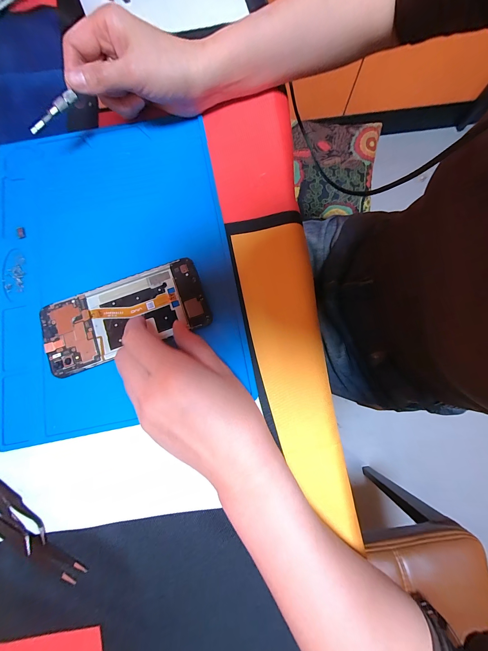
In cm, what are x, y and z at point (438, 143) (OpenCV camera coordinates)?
(94.4, -87.9, 124.3)

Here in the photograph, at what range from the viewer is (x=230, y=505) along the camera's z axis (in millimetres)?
171

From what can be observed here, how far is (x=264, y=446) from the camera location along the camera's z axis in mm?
175

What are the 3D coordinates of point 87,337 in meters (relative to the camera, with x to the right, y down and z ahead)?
(-0.142, 0.011, 0.233)

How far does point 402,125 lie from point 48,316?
5.154 feet

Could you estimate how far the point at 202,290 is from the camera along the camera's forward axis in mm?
243

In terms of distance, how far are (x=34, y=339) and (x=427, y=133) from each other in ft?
5.55

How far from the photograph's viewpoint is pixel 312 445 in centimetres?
21.9

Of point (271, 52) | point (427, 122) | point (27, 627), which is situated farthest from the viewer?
point (427, 122)

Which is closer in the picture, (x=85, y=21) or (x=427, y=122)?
(x=85, y=21)

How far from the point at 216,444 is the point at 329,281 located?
1.150 ft

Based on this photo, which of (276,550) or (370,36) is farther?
(370,36)

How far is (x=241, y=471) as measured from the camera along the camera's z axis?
0.17 metres

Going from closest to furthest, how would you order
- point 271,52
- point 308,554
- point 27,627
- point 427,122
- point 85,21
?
point 308,554
point 27,627
point 85,21
point 271,52
point 427,122

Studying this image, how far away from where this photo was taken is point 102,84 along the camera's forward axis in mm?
235

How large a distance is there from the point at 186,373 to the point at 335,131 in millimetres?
1289

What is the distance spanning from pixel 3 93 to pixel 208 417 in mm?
448

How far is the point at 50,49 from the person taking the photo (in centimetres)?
31.2

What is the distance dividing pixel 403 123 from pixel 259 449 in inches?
61.71

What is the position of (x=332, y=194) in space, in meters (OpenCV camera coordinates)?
(0.348, -0.513, 1.006)

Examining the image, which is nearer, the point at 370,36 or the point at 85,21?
the point at 85,21

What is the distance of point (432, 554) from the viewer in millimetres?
497

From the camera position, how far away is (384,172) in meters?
1.31
